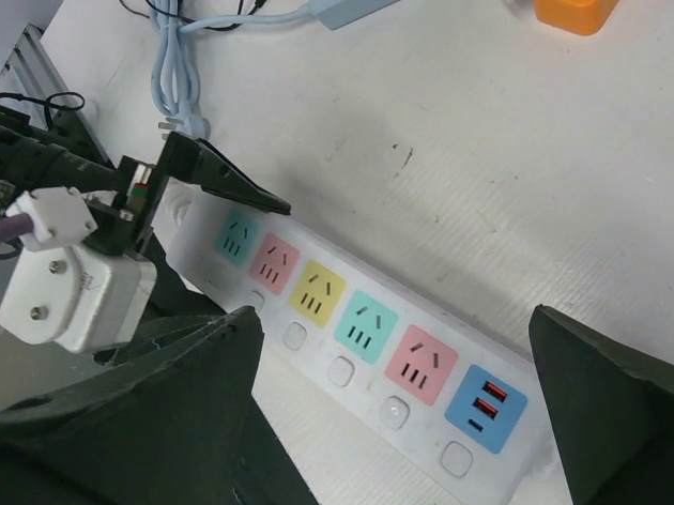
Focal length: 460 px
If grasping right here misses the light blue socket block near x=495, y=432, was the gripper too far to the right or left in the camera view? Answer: left
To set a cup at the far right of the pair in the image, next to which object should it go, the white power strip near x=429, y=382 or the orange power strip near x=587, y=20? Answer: the orange power strip
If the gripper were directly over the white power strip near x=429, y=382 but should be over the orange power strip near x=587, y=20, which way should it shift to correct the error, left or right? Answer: right
